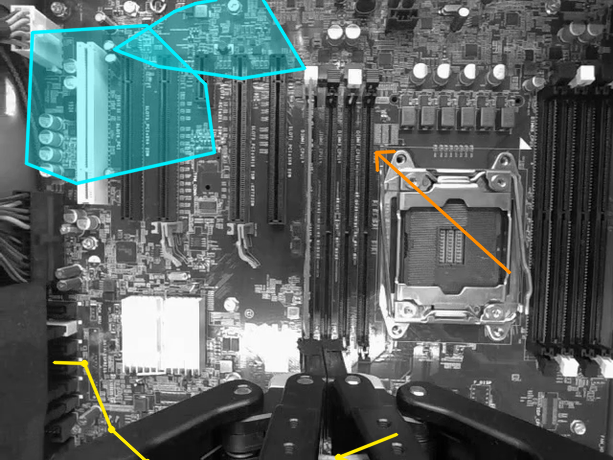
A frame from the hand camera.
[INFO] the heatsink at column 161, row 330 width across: 45 millimetres
